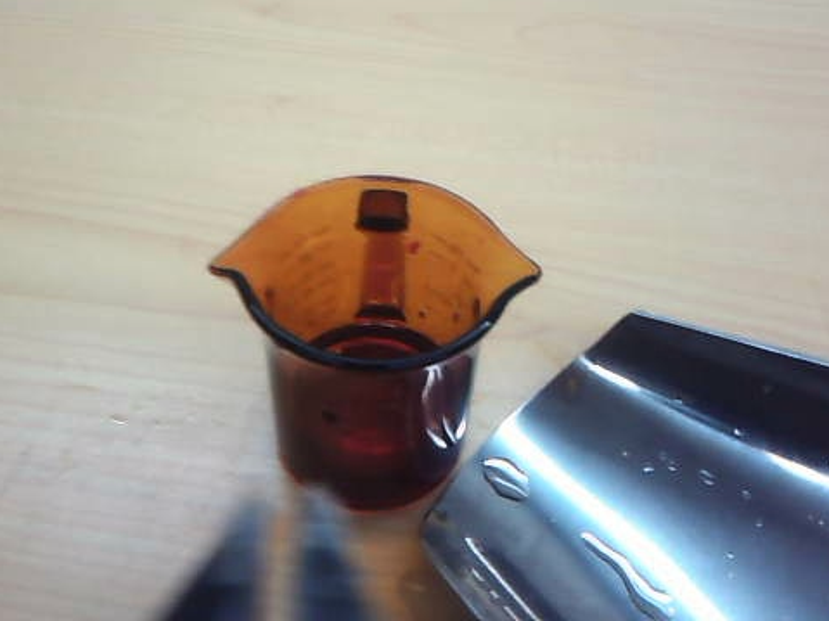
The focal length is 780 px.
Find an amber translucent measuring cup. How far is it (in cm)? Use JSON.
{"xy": [374, 279], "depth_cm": 20.8}
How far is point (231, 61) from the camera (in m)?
0.355
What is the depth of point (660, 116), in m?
0.320
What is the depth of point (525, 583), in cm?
16.9
